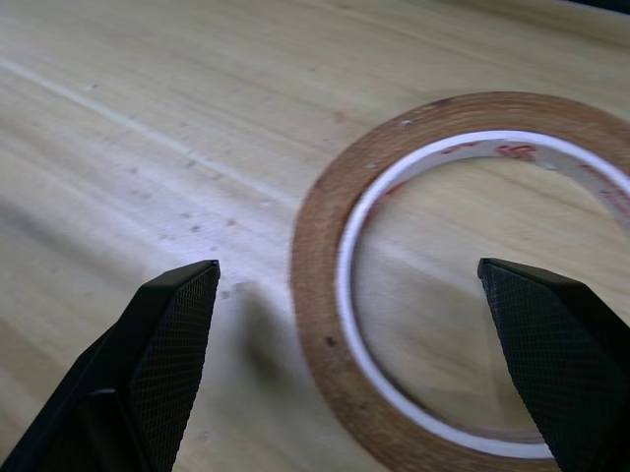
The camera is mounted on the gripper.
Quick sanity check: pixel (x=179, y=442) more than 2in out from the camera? Yep
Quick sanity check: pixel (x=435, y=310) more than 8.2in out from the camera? Nope
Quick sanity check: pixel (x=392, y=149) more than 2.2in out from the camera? Yep
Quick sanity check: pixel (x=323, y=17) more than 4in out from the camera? Yep
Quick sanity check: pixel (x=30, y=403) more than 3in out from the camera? Yep
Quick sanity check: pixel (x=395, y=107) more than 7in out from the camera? Nope
